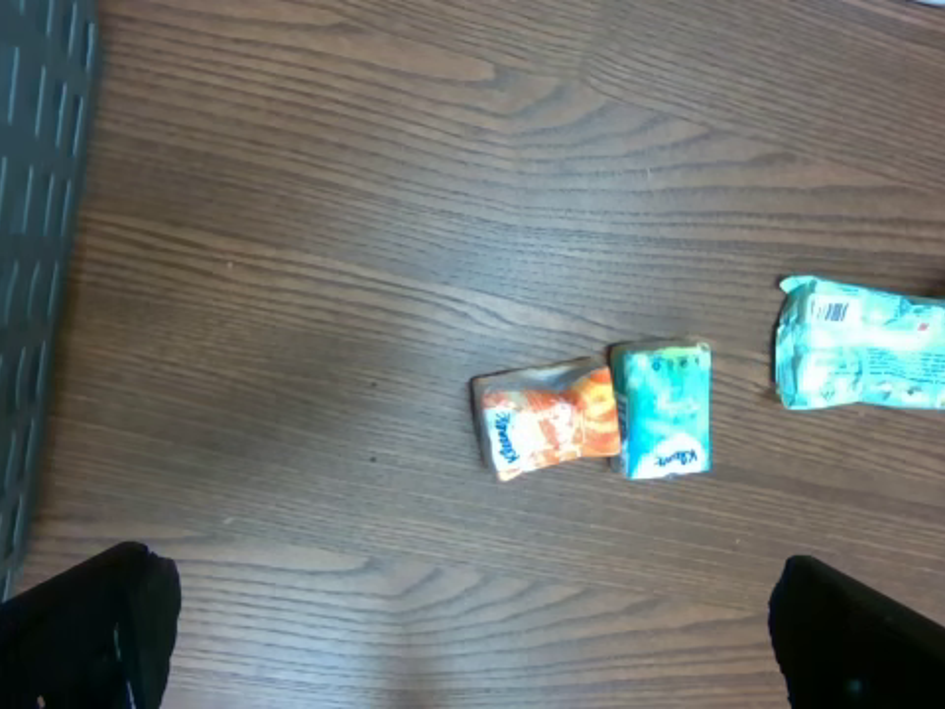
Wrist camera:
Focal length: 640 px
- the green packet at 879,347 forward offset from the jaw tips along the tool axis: 26.8 cm
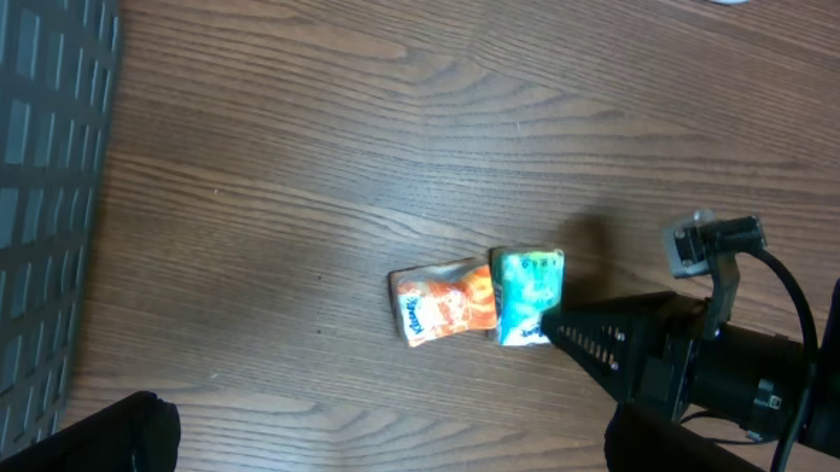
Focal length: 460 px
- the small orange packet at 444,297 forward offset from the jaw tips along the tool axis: 22.3 cm
